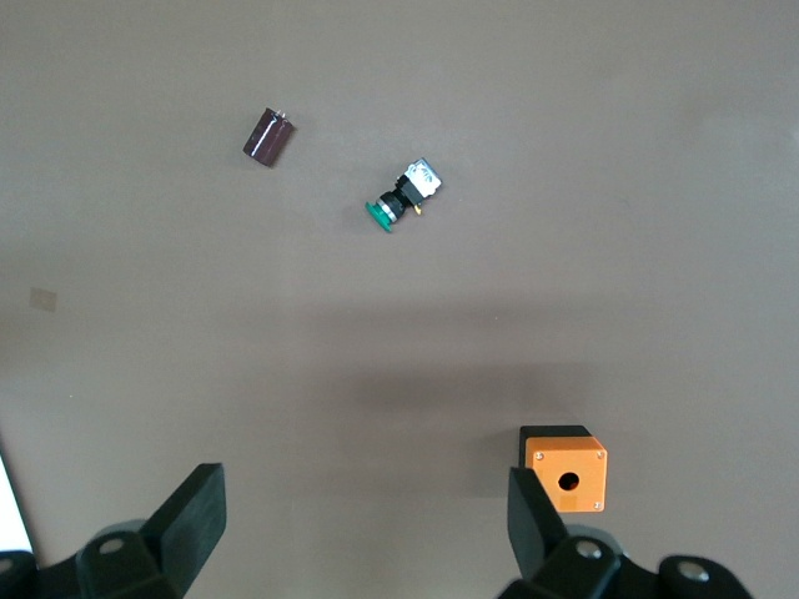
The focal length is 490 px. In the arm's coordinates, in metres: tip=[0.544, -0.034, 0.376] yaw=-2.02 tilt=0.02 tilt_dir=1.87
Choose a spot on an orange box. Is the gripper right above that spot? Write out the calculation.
Orange box: at (567, 458)
Spot straight below the gripper: (395, 310)
Gap right in the picture ≈ 0.179 m
Gap up in the picture ≈ -0.150 m
Picture right, in the arm's axes = (cos(yaw), sin(yaw)) = (cos(-2.02), sin(-2.02)) = (-0.434, -0.901)
Picture up, in the arm's axes = (-sin(yaw), cos(yaw)) = (0.901, -0.434)
Move = gap right × picture right + gap up × picture up = 0.179 × (-0.434, -0.901) + (-0.150) × (0.901, -0.434) = (-0.213, -0.096) m
Target = tip + move = (0.544, -0.034) + (-0.213, -0.096) = (0.331, -0.130) m
Length of the move = √((-0.213)² + (-0.096)²) = 0.234 m
Lined up (within 0.02 m)? 0.234 ≥ 0.02, so no
